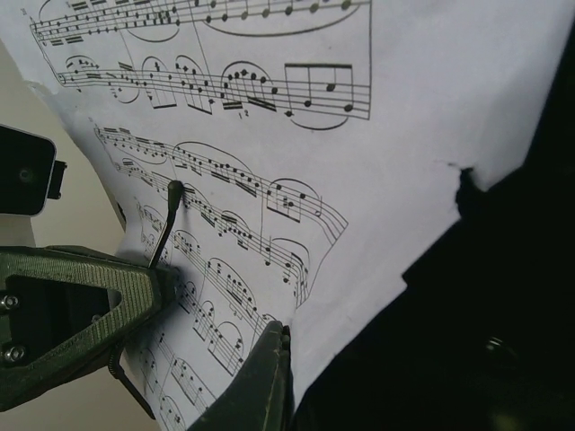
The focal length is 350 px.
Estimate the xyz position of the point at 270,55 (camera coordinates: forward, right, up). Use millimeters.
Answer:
(84, -4, 38)

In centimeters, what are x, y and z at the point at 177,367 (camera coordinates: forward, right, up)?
(15.5, -4.9, -6.8)

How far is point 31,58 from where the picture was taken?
0.16 m

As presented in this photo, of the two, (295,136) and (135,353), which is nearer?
(295,136)

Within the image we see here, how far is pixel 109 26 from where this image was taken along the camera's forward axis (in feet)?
0.40

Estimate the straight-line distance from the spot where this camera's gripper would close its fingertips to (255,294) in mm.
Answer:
31

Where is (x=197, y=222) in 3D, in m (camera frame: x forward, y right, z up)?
(0.148, -0.038, -0.004)

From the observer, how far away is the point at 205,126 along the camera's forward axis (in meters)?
0.12

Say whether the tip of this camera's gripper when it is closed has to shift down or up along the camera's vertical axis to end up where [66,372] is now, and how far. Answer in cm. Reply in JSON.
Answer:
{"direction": "down", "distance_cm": 2.6}

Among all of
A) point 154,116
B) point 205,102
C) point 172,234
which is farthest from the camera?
point 172,234

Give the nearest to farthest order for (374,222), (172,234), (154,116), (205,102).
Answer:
(374,222) → (205,102) → (154,116) → (172,234)

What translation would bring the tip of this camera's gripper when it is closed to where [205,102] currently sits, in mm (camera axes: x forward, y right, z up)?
(16, -28, 68)

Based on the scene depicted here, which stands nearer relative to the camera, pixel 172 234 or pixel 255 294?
pixel 255 294

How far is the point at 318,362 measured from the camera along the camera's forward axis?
7.0 centimetres

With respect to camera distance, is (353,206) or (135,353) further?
(135,353)

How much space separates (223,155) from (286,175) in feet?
0.10

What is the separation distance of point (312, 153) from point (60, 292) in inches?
5.10

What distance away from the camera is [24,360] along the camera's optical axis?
13.5cm

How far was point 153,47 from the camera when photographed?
0.12m

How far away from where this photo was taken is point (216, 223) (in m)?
0.14

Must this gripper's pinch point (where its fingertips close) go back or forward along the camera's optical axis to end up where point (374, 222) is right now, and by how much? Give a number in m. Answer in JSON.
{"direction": "back", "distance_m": 0.017}

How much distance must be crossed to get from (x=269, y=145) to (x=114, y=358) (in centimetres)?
11.6

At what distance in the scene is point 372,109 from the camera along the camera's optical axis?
73 mm

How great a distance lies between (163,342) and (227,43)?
13.1 cm

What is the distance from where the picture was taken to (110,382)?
551 mm

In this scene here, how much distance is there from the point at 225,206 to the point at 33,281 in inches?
3.41

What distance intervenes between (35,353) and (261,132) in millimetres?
128
